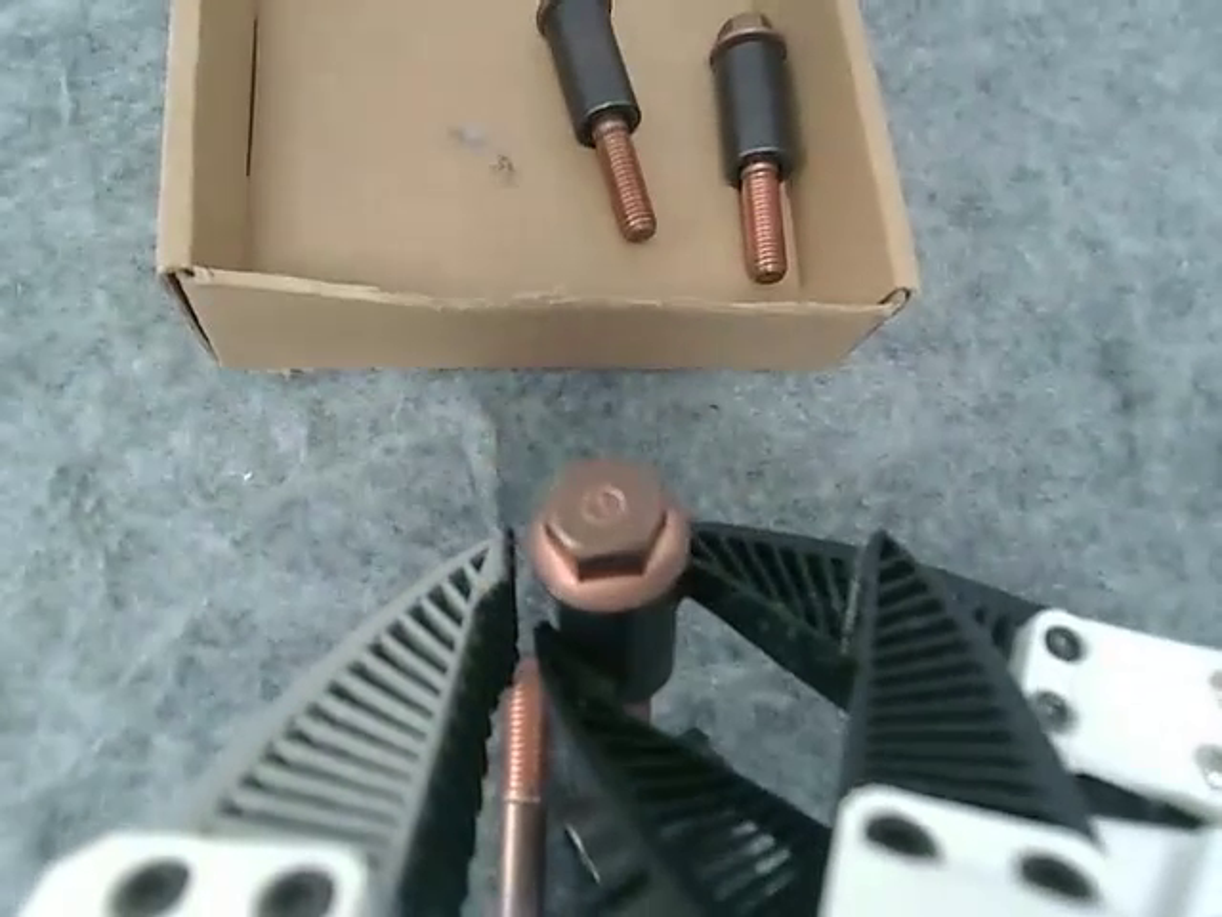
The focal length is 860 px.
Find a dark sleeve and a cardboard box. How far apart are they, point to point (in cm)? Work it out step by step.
Dark sleeve: at (621, 640), depth ≈ 10.8 cm
Cardboard box: at (212, 316), depth ≈ 17.2 cm
Offset across the image ≈ 9.5 cm
Depth offset = 17.2 - 10.8 = 6.4 cm
Straight-line distance = √(offset across the image² + depth offset²) = √(9.5² + 6.4²) = 11.5 cm
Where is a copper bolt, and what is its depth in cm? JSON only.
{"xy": [608, 541], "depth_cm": 10.3}
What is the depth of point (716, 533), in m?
0.139
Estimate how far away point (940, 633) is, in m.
0.093
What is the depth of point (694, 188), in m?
0.231
